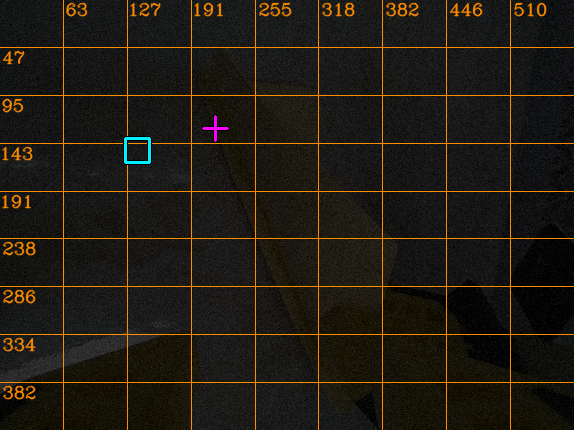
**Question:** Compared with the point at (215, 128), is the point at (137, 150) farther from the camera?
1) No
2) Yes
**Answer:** 1)

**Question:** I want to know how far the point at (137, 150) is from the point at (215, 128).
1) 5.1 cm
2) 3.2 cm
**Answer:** 2)

